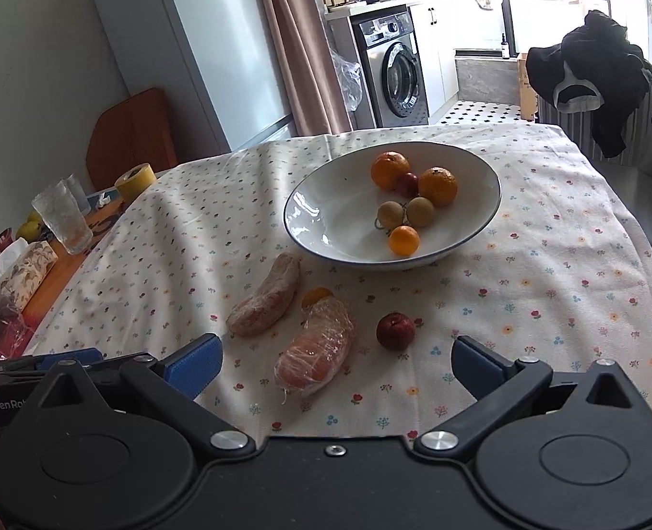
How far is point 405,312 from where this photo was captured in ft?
0.866

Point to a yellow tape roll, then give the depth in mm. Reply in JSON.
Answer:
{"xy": [136, 177], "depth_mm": 579}

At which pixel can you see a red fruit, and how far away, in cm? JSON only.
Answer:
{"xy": [396, 330], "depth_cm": 23.4}

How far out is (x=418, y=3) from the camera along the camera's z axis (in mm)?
1739

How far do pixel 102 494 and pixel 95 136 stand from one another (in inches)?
58.96

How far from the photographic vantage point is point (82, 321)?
1.199 ft

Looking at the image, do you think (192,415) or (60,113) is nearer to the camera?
(192,415)

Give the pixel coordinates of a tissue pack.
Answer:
[23, 271]

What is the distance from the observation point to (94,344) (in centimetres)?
32.5

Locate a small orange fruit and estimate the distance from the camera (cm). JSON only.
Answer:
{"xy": [316, 296], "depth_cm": 27.8}

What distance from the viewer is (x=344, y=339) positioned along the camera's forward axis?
9.44 inches

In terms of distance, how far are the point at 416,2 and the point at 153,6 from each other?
1.646 metres

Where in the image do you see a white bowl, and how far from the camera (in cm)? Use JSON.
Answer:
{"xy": [325, 218], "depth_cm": 36.5}

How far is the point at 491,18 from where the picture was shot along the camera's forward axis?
1.992 metres

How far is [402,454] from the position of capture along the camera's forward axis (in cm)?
5.4

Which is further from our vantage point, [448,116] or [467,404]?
[448,116]

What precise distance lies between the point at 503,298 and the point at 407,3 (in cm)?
212.1

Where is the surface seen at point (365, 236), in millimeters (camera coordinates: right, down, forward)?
(38, -27, 336)

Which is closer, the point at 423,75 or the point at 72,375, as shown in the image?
the point at 72,375

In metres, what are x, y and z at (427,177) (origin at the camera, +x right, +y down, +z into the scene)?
(0.098, -0.084, 0.328)

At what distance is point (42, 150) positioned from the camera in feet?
3.221

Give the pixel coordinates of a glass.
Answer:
[64, 218]

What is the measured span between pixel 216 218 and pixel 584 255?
42.4 centimetres
